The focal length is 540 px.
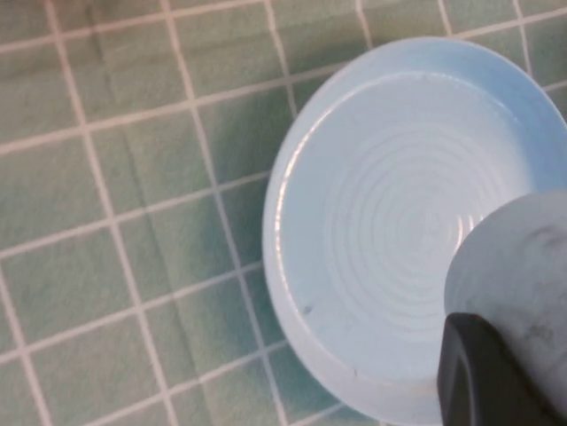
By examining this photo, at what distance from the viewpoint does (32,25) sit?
0.797 feet

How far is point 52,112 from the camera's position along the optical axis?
0.24 m

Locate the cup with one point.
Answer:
(524, 258)

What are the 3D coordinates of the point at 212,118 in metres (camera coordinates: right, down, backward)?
(-0.036, -0.049, -0.267)

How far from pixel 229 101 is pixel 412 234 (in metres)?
0.12

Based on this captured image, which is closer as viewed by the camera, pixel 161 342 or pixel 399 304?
pixel 161 342

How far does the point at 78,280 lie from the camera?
0.797 ft

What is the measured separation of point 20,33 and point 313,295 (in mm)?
182

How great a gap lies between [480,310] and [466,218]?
0.20 m

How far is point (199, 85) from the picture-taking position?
0.27 metres

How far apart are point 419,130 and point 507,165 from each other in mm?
58

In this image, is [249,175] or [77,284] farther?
[249,175]

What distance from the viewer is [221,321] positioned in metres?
0.26

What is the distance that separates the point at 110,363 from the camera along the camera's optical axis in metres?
0.24

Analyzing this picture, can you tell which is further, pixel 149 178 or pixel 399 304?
pixel 399 304

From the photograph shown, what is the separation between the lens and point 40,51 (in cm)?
24.4

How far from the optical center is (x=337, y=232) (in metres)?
0.28

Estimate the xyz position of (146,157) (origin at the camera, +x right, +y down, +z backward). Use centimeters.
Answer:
(-6.5, -2.9, -25.6)
